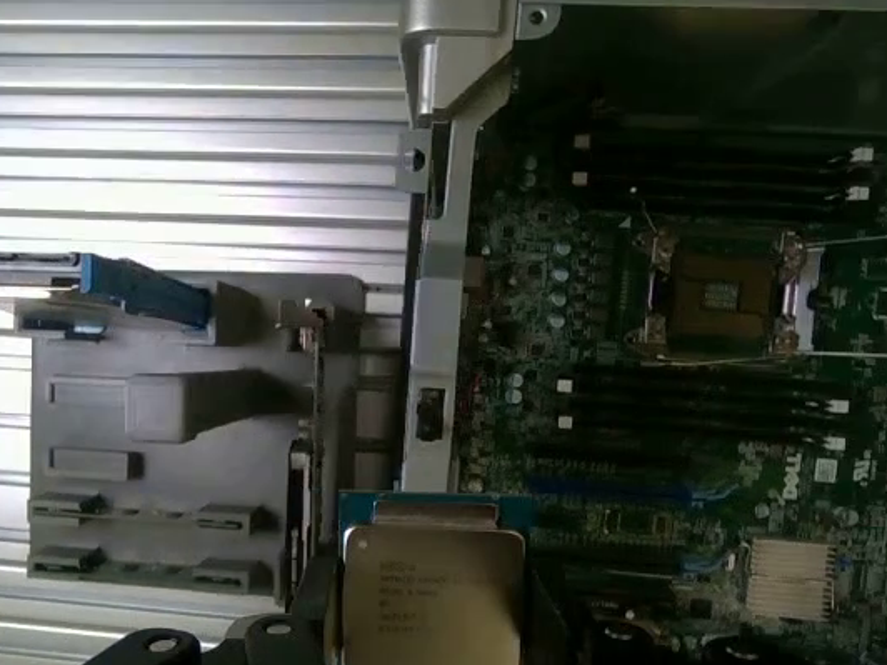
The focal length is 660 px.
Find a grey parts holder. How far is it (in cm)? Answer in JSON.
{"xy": [172, 440], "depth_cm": 28.2}
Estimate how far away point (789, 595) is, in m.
0.37
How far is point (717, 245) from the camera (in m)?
0.37
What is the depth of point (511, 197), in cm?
38.2
